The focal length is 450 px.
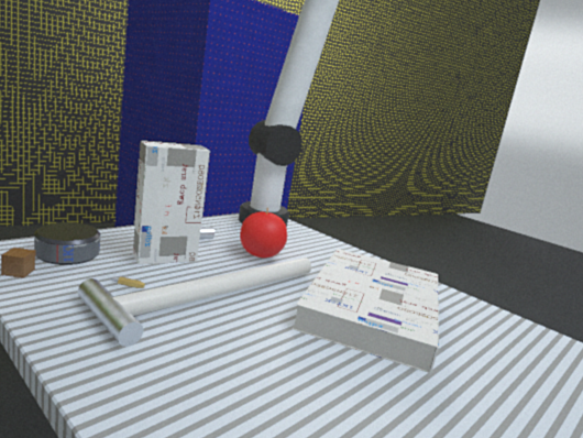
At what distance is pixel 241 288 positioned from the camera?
1.963ft

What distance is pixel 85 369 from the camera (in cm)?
40.1

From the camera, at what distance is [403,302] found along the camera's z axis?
579 millimetres

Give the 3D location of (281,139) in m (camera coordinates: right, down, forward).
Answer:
(-0.020, -0.149, 0.829)

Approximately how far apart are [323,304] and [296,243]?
0.304 m

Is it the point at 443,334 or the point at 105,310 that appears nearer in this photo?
the point at 105,310

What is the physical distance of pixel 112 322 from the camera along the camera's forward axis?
1.455 feet

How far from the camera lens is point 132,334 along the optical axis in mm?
443

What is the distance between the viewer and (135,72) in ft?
5.982

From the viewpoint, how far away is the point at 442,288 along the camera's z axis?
28.98 inches

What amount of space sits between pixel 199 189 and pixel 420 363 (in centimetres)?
36.8

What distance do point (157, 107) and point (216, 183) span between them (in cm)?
38.4

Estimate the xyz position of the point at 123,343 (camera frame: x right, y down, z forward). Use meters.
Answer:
(-0.167, 0.124, 0.439)

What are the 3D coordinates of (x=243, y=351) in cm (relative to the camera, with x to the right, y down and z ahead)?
(-5.1, 13.9, 47.1)

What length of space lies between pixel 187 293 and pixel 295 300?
149 millimetres

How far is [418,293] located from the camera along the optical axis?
2.017 ft

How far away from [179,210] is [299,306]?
0.764 feet

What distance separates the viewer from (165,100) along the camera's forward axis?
1.694m

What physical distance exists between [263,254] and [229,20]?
112.8 centimetres
